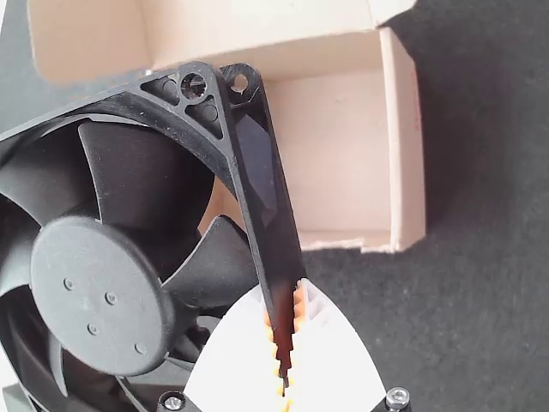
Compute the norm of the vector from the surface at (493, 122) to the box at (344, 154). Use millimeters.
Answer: about 117mm
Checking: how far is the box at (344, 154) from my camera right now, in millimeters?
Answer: about 348mm
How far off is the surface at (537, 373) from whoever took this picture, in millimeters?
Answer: about 285mm
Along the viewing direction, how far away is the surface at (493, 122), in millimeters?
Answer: about 298mm
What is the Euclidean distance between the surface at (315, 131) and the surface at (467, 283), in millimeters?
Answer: about 162mm
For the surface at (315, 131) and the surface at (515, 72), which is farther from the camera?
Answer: the surface at (315, 131)
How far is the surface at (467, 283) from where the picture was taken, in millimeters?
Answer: about 311mm
